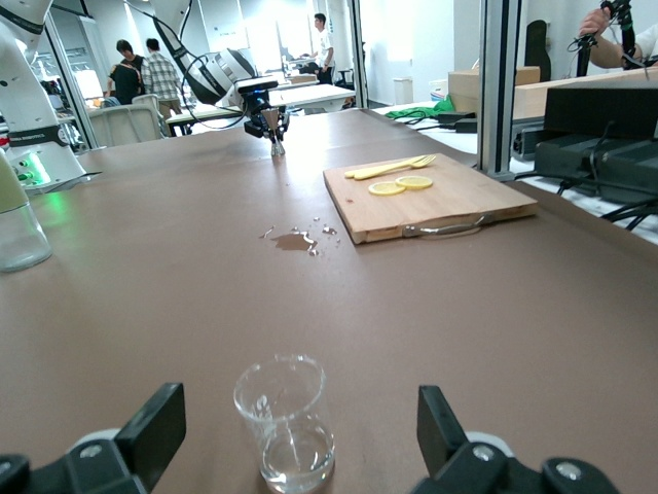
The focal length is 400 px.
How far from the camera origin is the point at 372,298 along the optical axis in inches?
14.91

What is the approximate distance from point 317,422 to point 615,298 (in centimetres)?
27.0

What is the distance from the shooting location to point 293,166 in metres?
0.929

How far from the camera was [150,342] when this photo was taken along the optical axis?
0.358 m

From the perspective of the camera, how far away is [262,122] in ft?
3.375

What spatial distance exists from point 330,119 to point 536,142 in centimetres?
100.0

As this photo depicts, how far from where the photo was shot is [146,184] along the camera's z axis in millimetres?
948

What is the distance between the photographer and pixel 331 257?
469 mm

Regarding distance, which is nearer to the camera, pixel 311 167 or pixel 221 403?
pixel 221 403

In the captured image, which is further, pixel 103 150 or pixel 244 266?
pixel 103 150

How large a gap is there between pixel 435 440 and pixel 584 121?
687mm

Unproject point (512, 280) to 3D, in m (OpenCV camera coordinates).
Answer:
(0.172, 0.030, 0.377)

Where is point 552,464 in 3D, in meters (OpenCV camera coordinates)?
(0.056, 0.054, 0.099)

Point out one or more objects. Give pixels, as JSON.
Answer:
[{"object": "small clear glass", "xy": [285, 432]}]

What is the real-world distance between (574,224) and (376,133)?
794 mm

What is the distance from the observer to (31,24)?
0.909 metres

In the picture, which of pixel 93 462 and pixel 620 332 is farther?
pixel 620 332

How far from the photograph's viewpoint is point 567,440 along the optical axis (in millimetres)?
221
